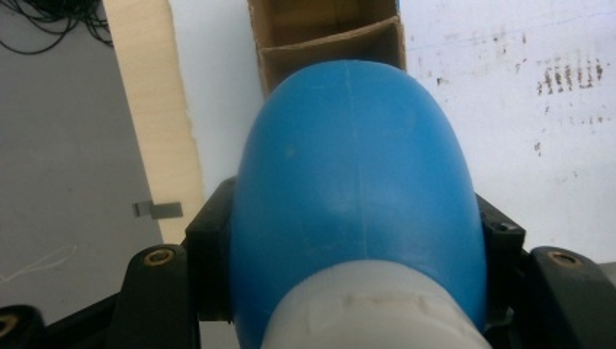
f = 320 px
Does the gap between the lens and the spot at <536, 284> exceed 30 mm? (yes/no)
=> yes
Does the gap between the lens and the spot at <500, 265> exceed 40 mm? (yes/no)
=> yes
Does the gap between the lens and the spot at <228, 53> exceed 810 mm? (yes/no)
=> no
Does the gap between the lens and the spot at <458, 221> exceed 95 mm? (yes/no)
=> no
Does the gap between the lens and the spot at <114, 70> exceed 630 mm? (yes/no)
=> yes
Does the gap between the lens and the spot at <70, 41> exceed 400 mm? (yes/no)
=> yes
